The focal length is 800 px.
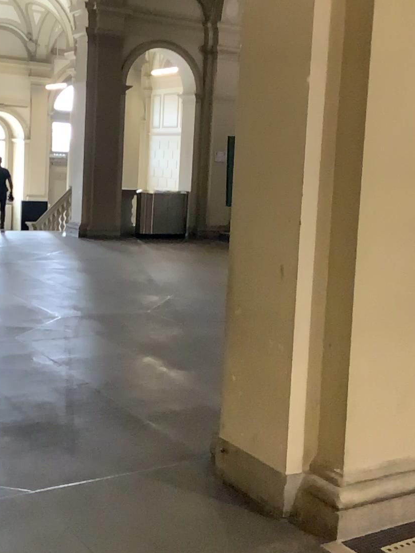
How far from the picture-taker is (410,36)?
141 inches

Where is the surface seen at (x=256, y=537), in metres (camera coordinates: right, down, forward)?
(0.22, 1.14, 3.58)

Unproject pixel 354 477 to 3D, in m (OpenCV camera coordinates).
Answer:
(0.68, 0.92, 3.74)

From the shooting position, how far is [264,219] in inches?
152

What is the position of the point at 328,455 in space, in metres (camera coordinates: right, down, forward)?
(0.57, 0.84, 3.82)

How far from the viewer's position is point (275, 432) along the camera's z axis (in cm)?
388

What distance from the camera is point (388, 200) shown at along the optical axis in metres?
3.61

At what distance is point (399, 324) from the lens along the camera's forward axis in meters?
3.75

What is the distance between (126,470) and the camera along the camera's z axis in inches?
168

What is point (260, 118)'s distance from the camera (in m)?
3.83

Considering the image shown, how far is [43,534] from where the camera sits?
352cm

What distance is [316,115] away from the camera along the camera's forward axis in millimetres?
3647
